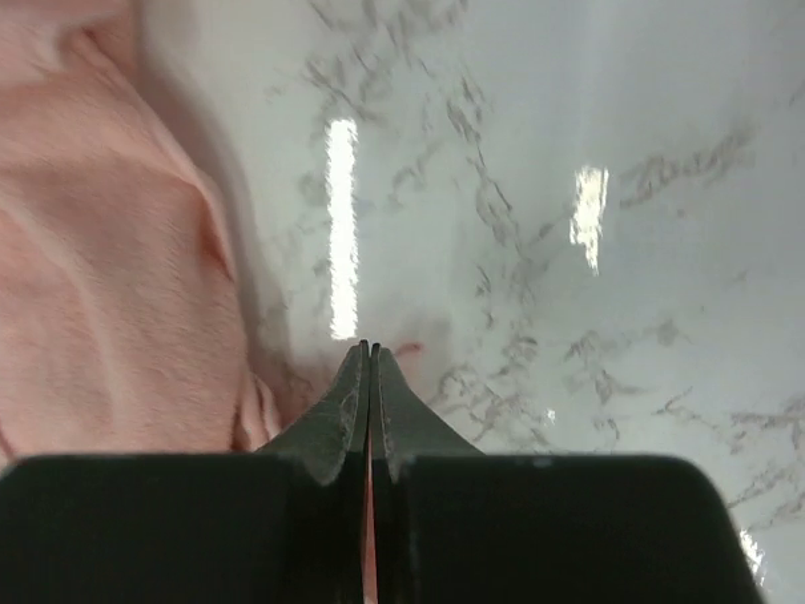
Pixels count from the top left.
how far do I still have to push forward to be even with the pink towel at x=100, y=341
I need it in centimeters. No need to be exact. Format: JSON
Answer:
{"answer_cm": 2}
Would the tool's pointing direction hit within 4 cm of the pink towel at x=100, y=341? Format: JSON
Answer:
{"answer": false}
